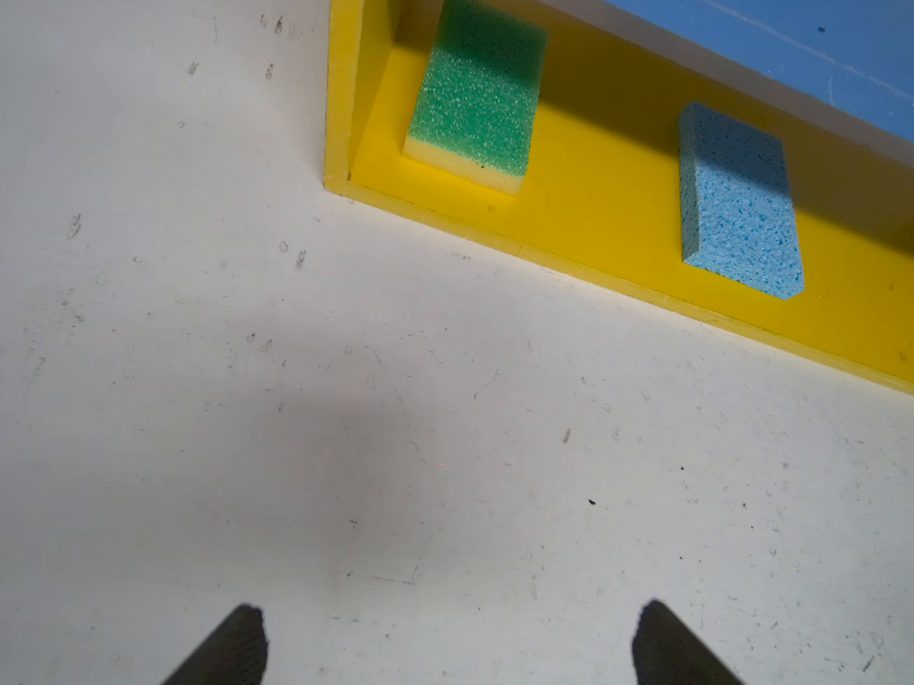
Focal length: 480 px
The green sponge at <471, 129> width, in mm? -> 66 mm
